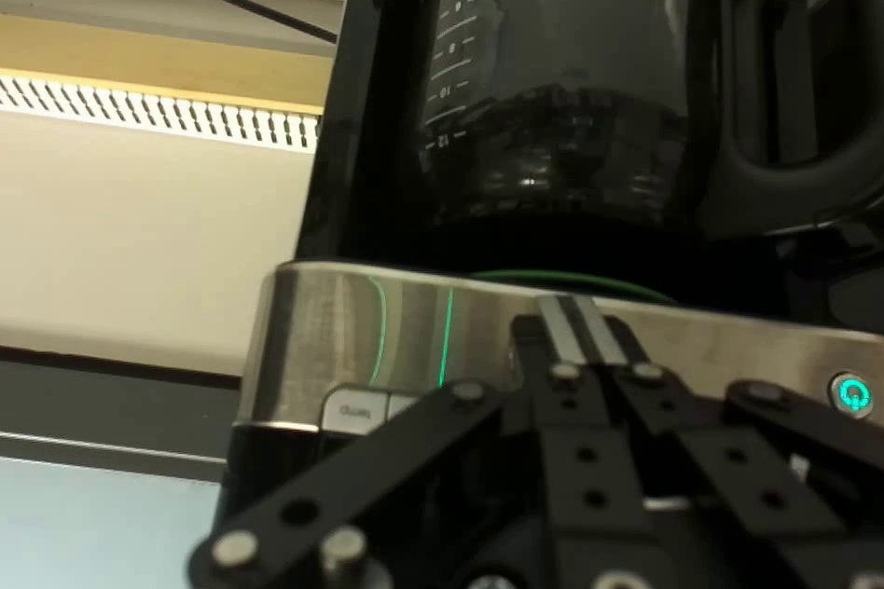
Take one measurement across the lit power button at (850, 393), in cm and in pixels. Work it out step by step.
True span ≈ 1.2 cm
Edges: (830, 384), (873, 404)
Span in the image = √((873 - 830)² + (404 - 384)²) = 47 px
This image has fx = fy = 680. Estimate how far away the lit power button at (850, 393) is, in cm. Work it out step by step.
Distance = focal length × true span / span in the image = 680 × 1.2 / 47 = 17.4 cm
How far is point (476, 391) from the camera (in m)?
0.12
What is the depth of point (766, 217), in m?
0.21
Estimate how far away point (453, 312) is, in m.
0.19
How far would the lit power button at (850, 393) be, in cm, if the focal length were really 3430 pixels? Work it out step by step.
Distance = focal length × true span / span in the image = 3430 × 1.2 / 47 = 87.6 cm
